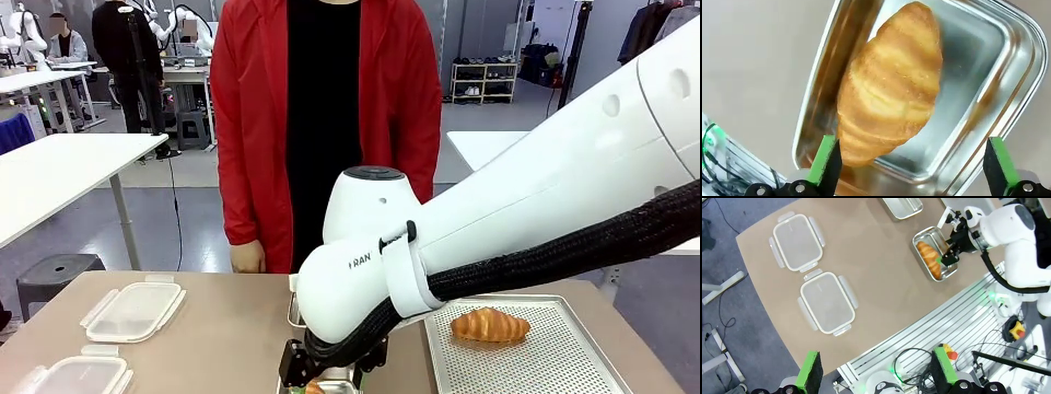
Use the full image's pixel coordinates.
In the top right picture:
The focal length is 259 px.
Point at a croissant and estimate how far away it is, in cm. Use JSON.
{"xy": [890, 83], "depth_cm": 16.4}
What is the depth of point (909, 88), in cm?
16.7
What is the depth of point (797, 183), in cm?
9.1
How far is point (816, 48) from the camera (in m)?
0.212
